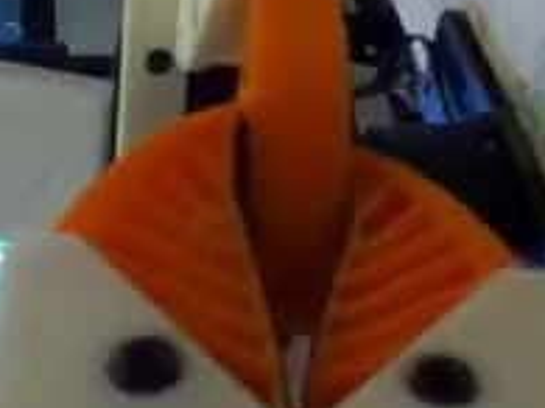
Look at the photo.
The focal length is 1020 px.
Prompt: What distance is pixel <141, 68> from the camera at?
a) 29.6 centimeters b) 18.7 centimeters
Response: a

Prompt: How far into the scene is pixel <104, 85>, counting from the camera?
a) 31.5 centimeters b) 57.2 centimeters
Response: a

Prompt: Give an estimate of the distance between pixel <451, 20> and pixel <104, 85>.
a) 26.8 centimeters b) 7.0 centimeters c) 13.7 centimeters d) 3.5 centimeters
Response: a

